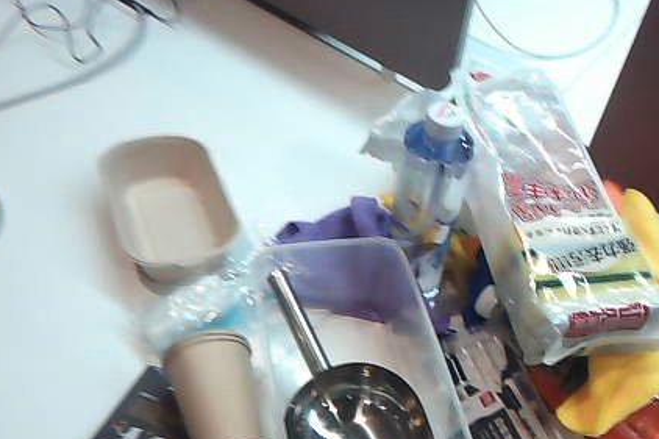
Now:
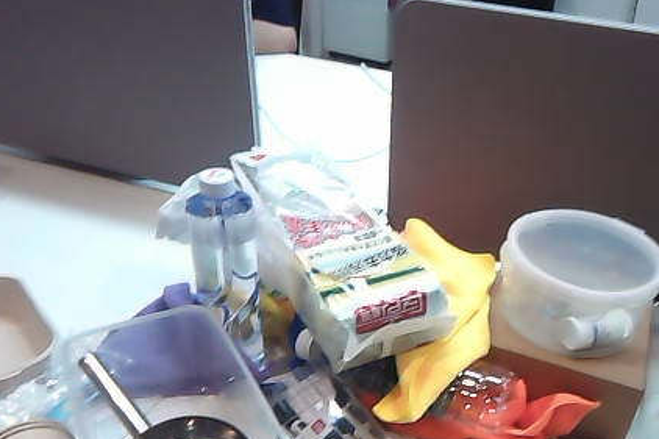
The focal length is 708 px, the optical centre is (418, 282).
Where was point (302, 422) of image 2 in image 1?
[470, 386]
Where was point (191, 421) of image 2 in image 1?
[368, 367]
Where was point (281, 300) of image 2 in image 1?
[468, 241]
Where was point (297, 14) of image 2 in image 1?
out of view
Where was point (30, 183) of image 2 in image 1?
[216, 16]
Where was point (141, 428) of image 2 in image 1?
[320, 366]
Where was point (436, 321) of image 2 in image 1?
[650, 339]
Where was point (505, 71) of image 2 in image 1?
out of view
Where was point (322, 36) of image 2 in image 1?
out of view
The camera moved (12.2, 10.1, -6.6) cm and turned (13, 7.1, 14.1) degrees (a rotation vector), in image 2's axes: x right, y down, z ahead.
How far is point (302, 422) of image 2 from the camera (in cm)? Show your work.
Match in image 1: (470, 386)
Lens distortion: small
Corrected for the turn = (470, 386) rotated by (-13, -7.1, -14.1) degrees = (429, 550)
Parallax in y = 550 - 422 = 128 px
Pixels from centre = 550 - 282 = 268 px
Depth = (focal length × move down - pixels from centre × move ahead) / parallax = (708 × 10.1 - 268 × (-6.6)) / 128 = (7150.8 - (-1768.8)) / 128 = 8919.6 / 128 = 69.7 cm
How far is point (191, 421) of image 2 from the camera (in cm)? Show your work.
Match in image 1: (368, 367)
Lens distortion: small
Corrected for the turn = (368, 367) rotated by (-13, -7.1, -14.1) degrees = (318, 561)
Parallax in y = 561 - 421 = 140 px
Pixels from centre = 561 - 282 = 279 px
Depth = (focal length × move down - pixels from centre × move ahead) / parallax = (708 × 10.1 - 279 × (-6.6)) / 140 = (7150.8 - (-1841.4)) / 140 = 8992.2 / 140 = 64.2 cm
